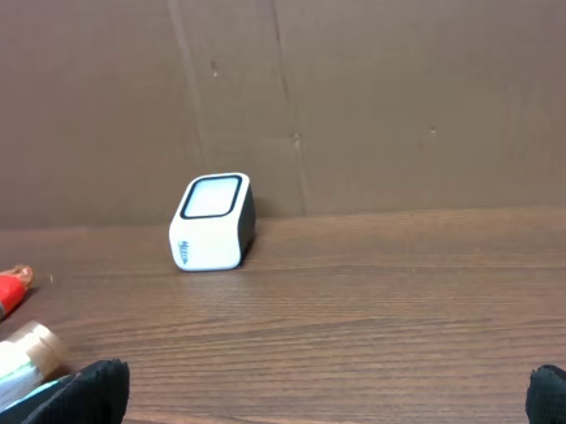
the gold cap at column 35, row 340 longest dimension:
4.6 cm
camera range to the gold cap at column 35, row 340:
35.3 cm
